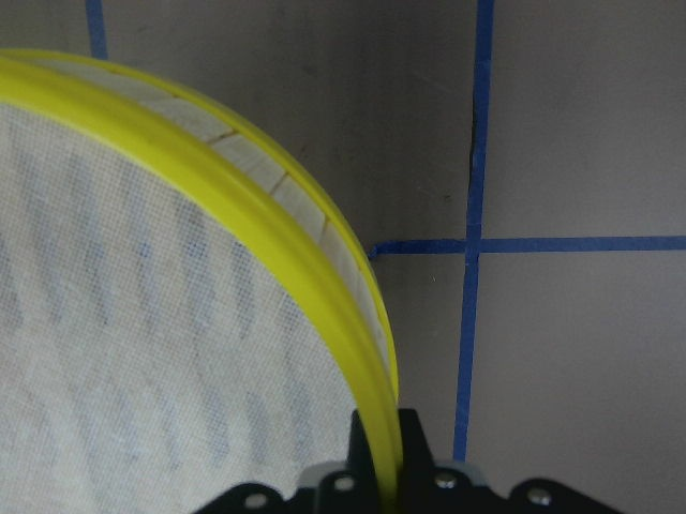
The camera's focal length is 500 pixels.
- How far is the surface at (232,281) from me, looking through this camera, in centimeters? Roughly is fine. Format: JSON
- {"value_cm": 14}
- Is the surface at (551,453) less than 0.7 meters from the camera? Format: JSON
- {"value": true}
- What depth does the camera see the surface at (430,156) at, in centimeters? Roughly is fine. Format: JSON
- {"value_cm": 32}
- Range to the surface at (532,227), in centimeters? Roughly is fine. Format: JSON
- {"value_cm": 33}
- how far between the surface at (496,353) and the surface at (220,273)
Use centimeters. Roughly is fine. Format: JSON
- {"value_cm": 27}
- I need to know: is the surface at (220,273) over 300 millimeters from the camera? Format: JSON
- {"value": false}
